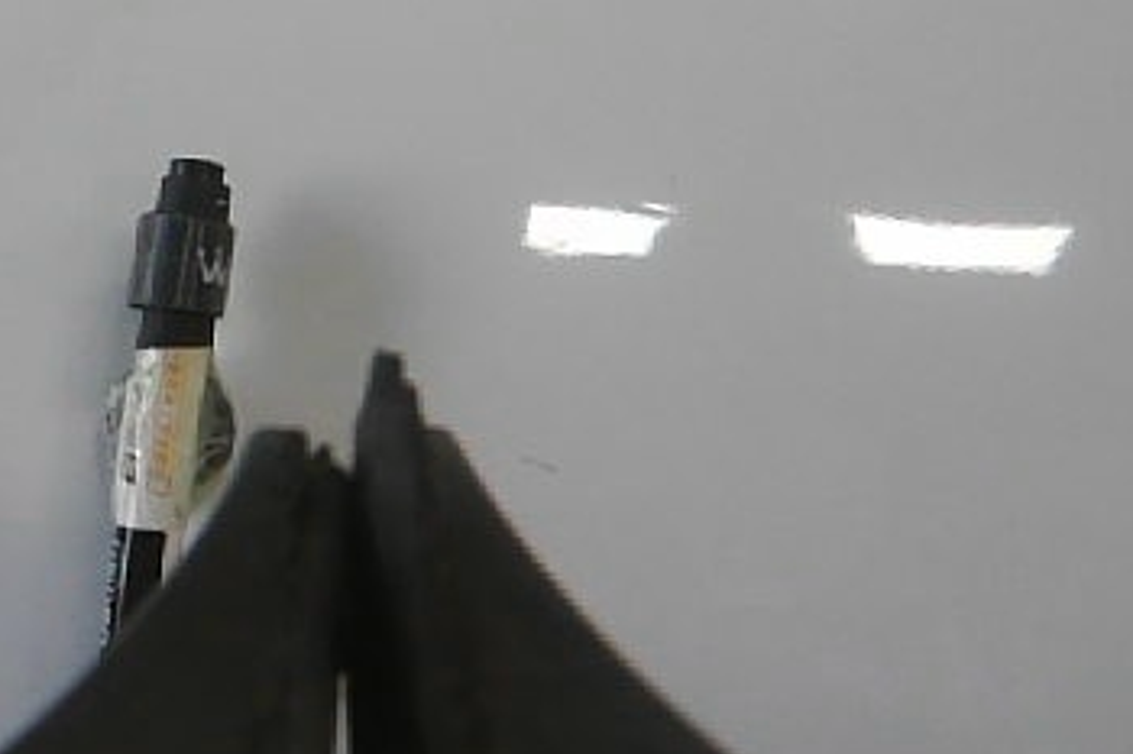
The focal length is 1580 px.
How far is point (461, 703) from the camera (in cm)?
8.4
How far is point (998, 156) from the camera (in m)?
0.37
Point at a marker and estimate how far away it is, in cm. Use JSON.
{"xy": [166, 454], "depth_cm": 35.1}
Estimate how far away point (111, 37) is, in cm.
38.1
